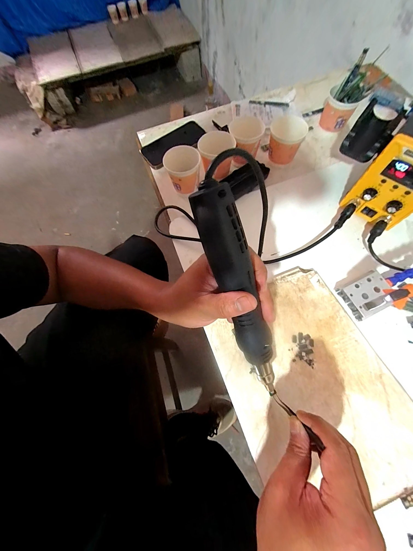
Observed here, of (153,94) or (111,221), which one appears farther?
(153,94)

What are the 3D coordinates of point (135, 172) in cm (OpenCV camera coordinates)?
(-49.6, -72.1, 141.6)

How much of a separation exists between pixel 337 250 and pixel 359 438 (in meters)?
0.274

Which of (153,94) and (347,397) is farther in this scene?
(153,94)

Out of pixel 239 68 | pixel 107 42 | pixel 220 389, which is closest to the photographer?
pixel 220 389

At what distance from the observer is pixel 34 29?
1348mm

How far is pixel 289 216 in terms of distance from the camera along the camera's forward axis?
390 millimetres

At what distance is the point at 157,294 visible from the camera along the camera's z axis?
255 millimetres

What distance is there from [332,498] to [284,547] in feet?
0.164

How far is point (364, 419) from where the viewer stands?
0.875ft

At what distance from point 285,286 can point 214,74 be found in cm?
192.3

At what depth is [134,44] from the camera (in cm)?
149.3

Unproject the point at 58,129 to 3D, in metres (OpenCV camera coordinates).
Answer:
(-1.072, -1.055, 1.467)

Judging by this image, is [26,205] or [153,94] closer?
[26,205]

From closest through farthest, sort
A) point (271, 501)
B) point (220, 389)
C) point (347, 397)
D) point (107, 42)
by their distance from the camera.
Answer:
point (271, 501) < point (347, 397) < point (220, 389) < point (107, 42)

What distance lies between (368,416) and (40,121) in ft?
7.341

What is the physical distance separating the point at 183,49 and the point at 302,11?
1.072 m

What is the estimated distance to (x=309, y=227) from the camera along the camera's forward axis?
0.382 meters

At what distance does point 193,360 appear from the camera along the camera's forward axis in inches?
37.83

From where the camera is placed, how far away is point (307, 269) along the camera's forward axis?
35.4 cm

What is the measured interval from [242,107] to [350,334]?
56.8cm

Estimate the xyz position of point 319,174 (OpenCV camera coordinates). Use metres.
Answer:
(0.235, -0.209, 0.421)

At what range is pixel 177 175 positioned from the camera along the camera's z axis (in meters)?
0.370
